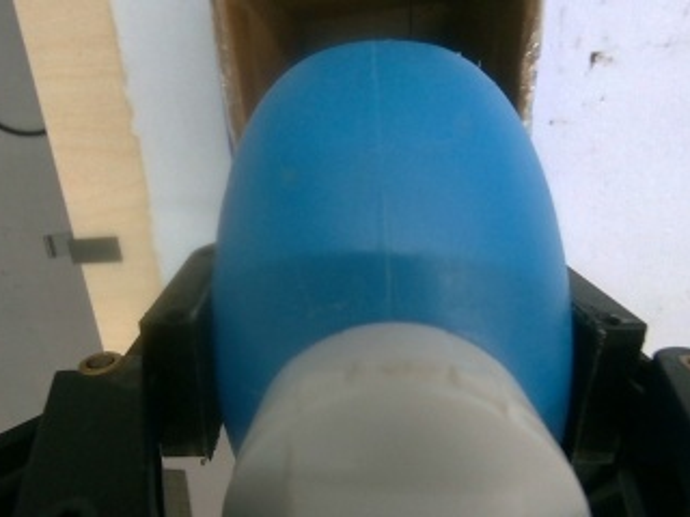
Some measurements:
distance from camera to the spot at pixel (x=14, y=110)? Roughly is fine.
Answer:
38 inches.
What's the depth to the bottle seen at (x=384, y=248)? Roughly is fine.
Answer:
3 inches.
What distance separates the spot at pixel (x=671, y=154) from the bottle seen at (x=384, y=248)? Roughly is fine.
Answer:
12 inches.
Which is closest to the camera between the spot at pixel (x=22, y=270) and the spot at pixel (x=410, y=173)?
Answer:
The spot at pixel (x=410, y=173).
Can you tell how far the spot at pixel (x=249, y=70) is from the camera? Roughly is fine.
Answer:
7 inches.
